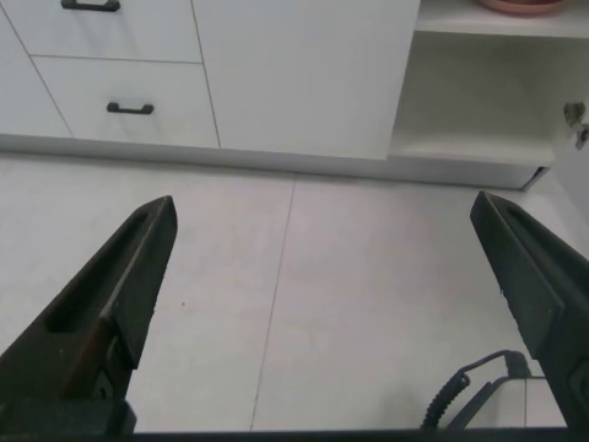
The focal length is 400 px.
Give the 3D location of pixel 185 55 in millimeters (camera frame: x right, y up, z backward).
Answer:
(-211, 318, -771)

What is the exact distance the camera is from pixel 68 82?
33.31 inches

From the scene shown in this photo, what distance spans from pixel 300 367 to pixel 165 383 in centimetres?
23.7

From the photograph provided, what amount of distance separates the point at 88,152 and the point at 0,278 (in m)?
0.39

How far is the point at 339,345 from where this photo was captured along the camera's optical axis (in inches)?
29.00

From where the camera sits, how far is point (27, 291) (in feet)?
2.65

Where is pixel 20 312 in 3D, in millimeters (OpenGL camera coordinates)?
(-541, -180, -776)

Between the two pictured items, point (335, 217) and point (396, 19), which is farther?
point (335, 217)

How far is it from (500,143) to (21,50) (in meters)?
1.04

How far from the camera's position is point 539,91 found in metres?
0.94

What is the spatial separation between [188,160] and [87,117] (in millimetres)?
249

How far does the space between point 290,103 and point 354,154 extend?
0.19 m

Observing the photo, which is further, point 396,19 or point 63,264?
point 63,264

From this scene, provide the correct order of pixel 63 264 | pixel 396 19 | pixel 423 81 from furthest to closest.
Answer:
1. pixel 423 81
2. pixel 63 264
3. pixel 396 19

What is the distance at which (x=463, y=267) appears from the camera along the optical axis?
85.3 centimetres

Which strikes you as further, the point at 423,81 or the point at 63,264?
the point at 423,81

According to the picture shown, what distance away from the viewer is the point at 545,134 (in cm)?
91.3

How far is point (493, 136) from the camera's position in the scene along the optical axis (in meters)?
0.93

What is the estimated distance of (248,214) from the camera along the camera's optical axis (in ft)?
3.10

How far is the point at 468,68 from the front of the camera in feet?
3.67

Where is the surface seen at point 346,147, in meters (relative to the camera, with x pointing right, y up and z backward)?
(0.115, 0.163, -0.898)

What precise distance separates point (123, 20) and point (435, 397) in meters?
0.86

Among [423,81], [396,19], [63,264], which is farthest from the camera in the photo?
[423,81]
